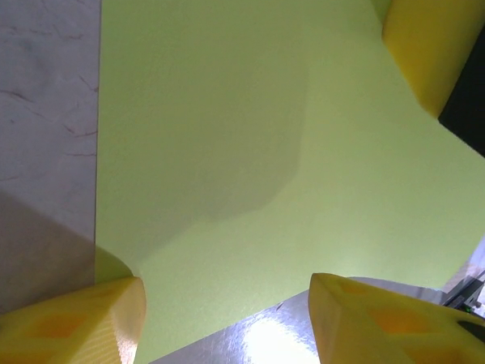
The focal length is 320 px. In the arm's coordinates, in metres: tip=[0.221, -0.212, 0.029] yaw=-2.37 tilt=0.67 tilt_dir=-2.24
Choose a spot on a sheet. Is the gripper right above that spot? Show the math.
Sheet: pixel (234, 137)
Spot straight below the gripper: (196, 266)
Gap right in the picture ≈ 0.014 m
Gap up in the picture ≈ 0.041 m
Picture right, in the arm's axes = (cos(yaw), sin(yaw)) = (cos(-2.37), sin(-2.37)) = (-0.717, -0.697)
Picture up, in the arm's axes = (-sin(yaw), cos(yaw)) = (0.697, -0.717)
Move = gap right × picture right + gap up × picture up = 0.014 × (-0.717, -0.697) + 0.041 × (0.697, -0.717) = (0.019, -0.039) m
New position = tip + move = (0.221, -0.212) + (0.019, -0.039) = (0.240, -0.251) m
Length of the move = √(0.019² + (-0.039)²) = 0.043 m
Lined up (within 0.02 m)? 0.043 ≥ 0.02, so no
